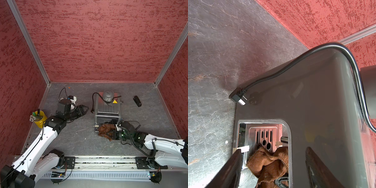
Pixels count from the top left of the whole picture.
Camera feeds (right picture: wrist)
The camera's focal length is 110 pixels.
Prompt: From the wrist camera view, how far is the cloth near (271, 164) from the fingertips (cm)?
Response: 22.1 centimeters

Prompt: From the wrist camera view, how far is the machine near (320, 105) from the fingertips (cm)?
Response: 7.7 centimeters

